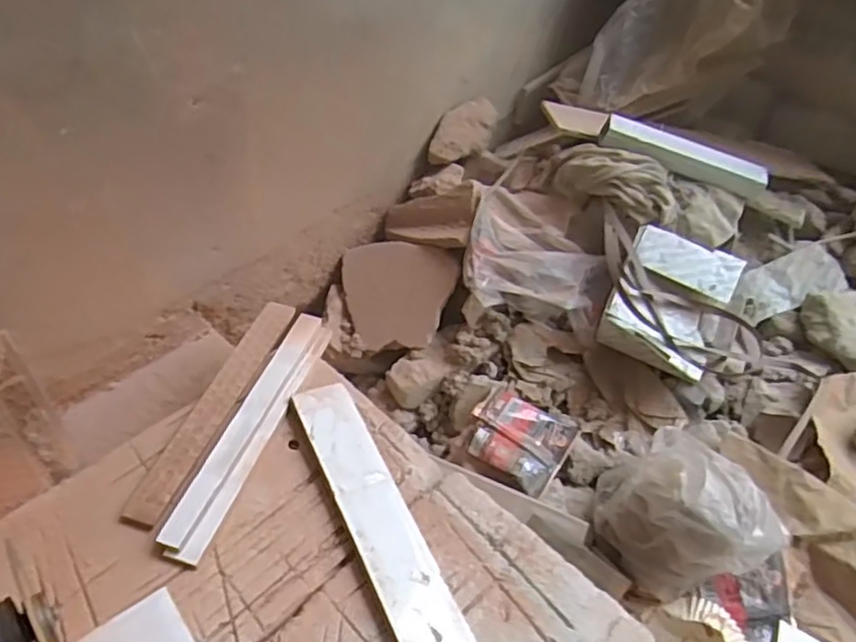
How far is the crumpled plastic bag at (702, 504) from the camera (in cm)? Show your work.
Opposite edges: (656, 432), (758, 566)
Physical size ≈ 15.8 cm
Apparent size = √((758 - 656)² + (566 - 432)²) = 168 px
Focal length ≈ 670 px
Depth = focal length × physical size / apparent size = 670 × 15.8 / 168 = 63.0 cm
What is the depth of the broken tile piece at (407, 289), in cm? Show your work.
Opposite edges: (340, 275), (459, 275)
Physical size ≈ 14.6 cm
Apparent size = 459 - 340 = 119 px
Depth = focal length × physical size / apparent size = 670 × 14.6 / 119 = 82.2 cm
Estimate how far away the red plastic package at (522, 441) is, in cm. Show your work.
Opposite edges: (472, 412), (565, 458)
Physical size ≈ 11.4 cm
Apparent size = √((565 - 472)² + (458 - 412)²) = 104 px
Depth = focal length × physical size / apparent size = 670 × 11.4 / 104 = 73.4 cm
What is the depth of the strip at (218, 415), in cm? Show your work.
Opposite edges: (289, 306), (133, 524)
Physical size ≈ 23.7 cm
Apparent size = √((289 - 133)² + (524 - 306)²) = 268 px
Depth = focal length × physical size / apparent size = 670 × 23.7 / 268 = 59.2 cm
